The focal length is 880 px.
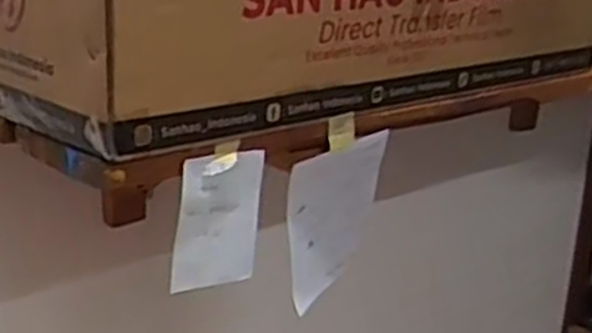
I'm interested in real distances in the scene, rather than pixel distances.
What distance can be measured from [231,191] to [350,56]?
0.15m

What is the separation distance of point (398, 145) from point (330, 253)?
61.9 centimetres

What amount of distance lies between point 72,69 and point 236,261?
0.20 metres

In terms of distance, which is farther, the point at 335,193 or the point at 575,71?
the point at 575,71

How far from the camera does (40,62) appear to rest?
628 mm

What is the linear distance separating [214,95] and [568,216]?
1.15 meters

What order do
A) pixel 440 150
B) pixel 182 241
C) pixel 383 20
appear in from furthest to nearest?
pixel 440 150 → pixel 383 20 → pixel 182 241

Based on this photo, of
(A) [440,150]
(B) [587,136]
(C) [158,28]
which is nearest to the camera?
(C) [158,28]

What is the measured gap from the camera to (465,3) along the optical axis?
800 millimetres

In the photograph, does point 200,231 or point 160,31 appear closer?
point 160,31

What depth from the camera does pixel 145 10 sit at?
0.57 metres

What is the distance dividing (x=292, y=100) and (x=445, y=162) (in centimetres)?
79.0

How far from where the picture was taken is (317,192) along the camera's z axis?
740 millimetres

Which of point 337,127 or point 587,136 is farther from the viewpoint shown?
point 587,136

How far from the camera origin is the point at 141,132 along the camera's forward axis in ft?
1.94

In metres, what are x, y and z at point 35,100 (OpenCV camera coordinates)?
(-0.194, -0.049, 0.644)

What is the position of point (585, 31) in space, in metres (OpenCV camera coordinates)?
(0.299, -0.140, 0.943)

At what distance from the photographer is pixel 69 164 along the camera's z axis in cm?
62.1

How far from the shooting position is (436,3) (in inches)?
30.36

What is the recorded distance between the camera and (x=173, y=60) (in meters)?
0.60

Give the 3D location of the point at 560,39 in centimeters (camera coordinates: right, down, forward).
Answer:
(26.6, -12.9, 91.6)

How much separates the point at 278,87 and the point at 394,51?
13.1 cm

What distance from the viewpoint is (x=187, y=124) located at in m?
0.62
